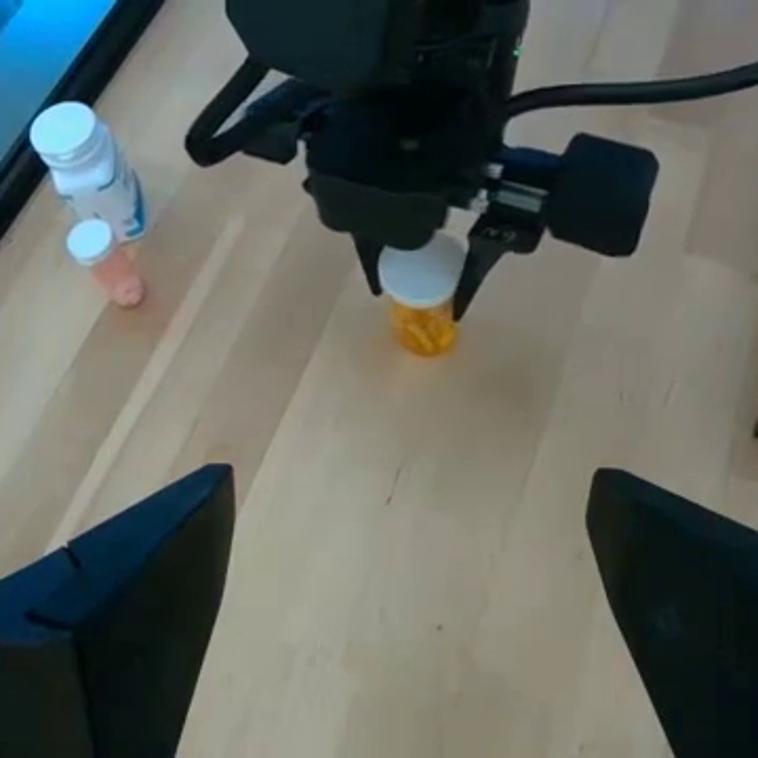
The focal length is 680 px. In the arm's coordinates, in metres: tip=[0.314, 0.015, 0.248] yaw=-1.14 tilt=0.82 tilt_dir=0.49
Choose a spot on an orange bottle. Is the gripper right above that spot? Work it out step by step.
Orange bottle: at (422, 318)
Going straight down, the gripper lands at: (409, 656)
Error right in the image ≈ 0.012 m
Error up in the image ≈ 0.166 m
Image right, in the arm's axes = (cos(yaw), sin(yaw)) = (cos(-1.14), sin(-1.14)) = (0.418, -0.909)
Image up, in the arm's axes = (-sin(yaw), cos(yaw)) = (0.909, 0.418)
Move = error right × image right + error up × image up = 0.012 × (0.418, -0.909) + 0.166 × (0.909, 0.418) = (0.156, 0.058) m
New position = tip + move = (0.314, 0.015) + (0.156, 0.058) = (0.470, 0.073) m
Length of the move = √(0.156² + 0.058²) = 0.166 m
Lined up (within 0.02 m)? 0.166 ≥ 0.02, so no
